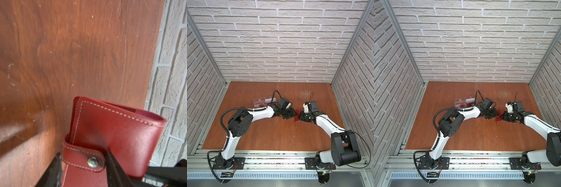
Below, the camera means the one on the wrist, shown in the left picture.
how far past the spot at 21,90 is the spot at 154,12, depth-wise
Give it in inches. Round it. Reply in plain English.
Just about 9in.
Identify the one closer to the camera: the spot at 147,80 or the snap stud at pixel 92,161. Reply in plain English.
The snap stud at pixel 92,161 is the nearer one.
depth from camera for the spot at 129,63
Give it in inches. Round it. Reply in plain English.
10in or so.
How far does the spot at 157,93 lie from the point of view of this shot in inches? Round it. Reply in plain English.
18in or so.
Kindly provide the distance between the spot at 147,80 and the spot at 93,162. Give it in inches. Round it. Reply in plain English.
Just about 15in.
From the camera, how far is the spot at 93,162 in inches? Round it. Reply in plain English.
It's roughly 3in from the lens.
Quick one: depth of the spot at 185,44 in inches? Round it. Reply in plain English.
Depth: 16in.
